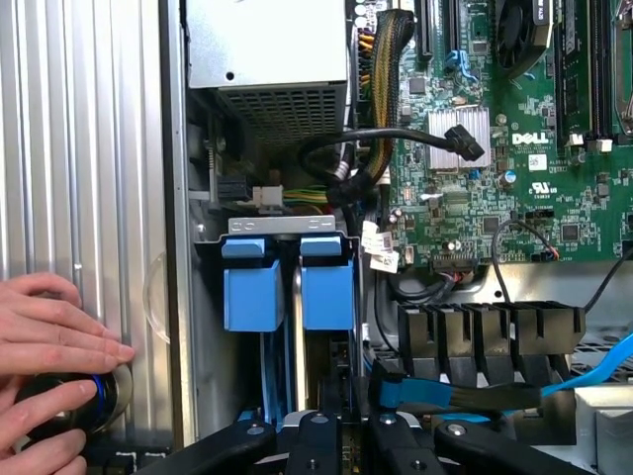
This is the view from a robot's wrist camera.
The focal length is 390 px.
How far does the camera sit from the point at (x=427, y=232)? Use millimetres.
292 millimetres
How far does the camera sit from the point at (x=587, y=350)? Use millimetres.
278 millimetres
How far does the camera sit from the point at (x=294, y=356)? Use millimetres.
170 millimetres
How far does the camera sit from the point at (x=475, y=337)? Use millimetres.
220 millimetres
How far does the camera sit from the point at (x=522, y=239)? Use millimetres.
290 millimetres
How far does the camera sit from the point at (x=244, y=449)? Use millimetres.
94 millimetres
